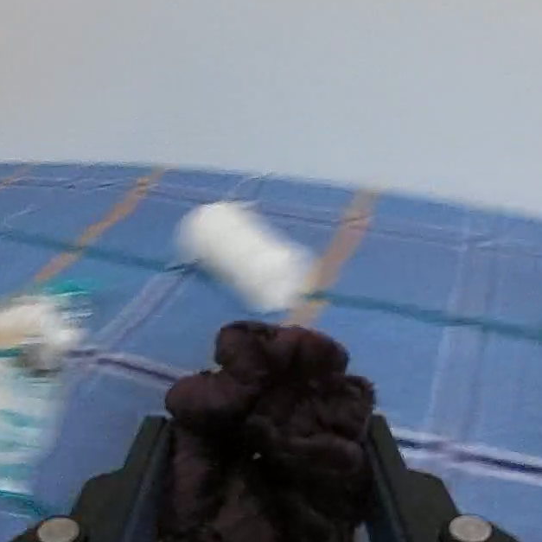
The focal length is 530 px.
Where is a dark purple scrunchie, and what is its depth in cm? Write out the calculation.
Position in the image: (268, 491)
Edge pixels: (170, 463), (370, 473)
Apparent span = sqrt((370 - 170)**2 + (473 - 463)**2) = 200 px
Actual span ~ 3.9 cm
Distance from the camera = focal length * actual span / apparent span = 530 * 3.9 / 200 = 10.3 cm
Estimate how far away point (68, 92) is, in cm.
40.7
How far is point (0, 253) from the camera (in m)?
0.324
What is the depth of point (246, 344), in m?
0.111
